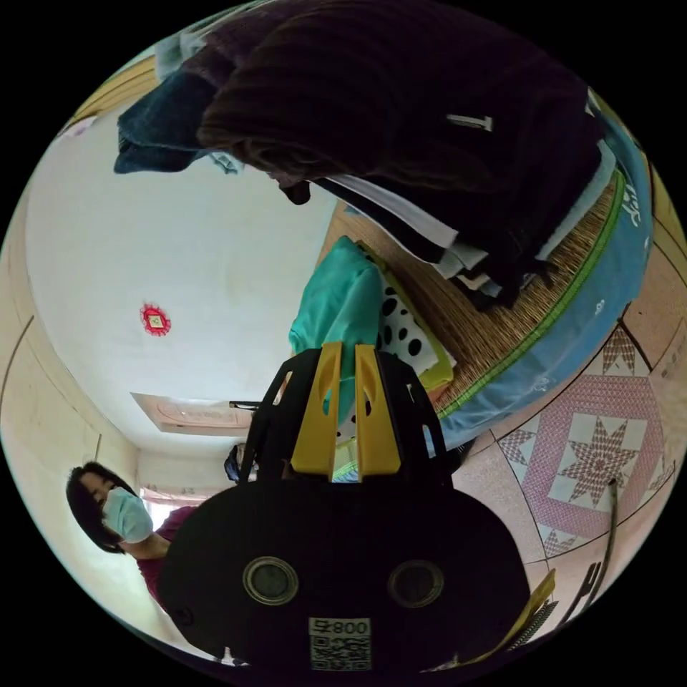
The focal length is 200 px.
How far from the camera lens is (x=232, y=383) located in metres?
1.98

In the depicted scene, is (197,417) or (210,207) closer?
(210,207)

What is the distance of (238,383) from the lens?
2.00 metres

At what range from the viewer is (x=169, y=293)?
109.5cm

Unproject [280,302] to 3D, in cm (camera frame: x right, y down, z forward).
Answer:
(-49.2, -34.5, 144.1)

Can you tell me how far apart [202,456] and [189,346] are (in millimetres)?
3438

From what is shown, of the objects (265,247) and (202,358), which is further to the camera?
(202,358)

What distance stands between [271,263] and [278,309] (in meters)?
0.38

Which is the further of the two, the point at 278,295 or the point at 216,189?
the point at 278,295

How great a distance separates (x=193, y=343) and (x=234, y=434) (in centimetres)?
219.5

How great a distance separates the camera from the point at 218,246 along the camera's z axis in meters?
1.01

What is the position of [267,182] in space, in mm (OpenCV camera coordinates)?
(-432, -903, 826)

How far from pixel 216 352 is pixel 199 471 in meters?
3.52

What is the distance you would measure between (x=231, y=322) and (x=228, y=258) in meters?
0.54

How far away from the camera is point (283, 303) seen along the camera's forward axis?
1450 mm

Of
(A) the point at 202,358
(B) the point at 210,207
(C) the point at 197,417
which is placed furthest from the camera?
(C) the point at 197,417

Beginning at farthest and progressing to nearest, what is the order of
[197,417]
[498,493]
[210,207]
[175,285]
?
[197,417] > [175,285] > [210,207] > [498,493]

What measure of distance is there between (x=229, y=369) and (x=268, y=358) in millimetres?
452

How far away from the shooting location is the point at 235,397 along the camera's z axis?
2175 mm

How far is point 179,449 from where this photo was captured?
291.0 centimetres

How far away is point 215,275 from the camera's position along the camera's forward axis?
114.3 centimetres

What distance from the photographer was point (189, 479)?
286.7 cm

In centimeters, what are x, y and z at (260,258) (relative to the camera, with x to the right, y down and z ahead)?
(-55.5, -58.0, 116.0)
